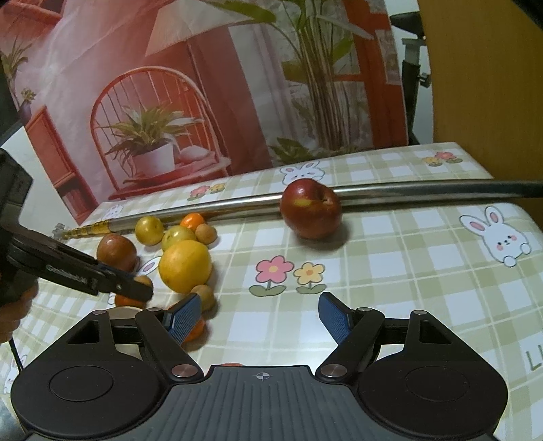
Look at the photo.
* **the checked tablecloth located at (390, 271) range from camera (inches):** 8.6
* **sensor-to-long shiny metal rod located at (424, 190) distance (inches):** 10.2
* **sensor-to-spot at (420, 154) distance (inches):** 14.5
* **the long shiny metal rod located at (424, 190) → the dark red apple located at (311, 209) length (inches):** 6.0
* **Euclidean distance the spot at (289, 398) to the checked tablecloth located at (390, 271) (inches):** 8.2
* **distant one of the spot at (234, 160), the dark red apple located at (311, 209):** spot at (234, 160)
